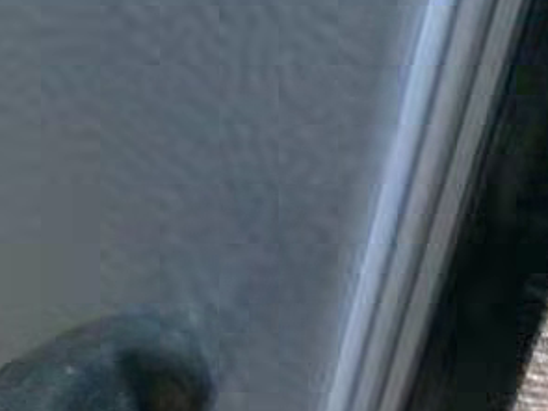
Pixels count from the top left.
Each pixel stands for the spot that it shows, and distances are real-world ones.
Between the point at (82,285) and the point at (404,283), the distance is 4.0 centimeters.
Between the point at (19,77) and the point at (435,25), the distance is 4.8 centimeters.
Between the point at (12,224) and the point at (56,402), the distance is 3.2 centimeters.
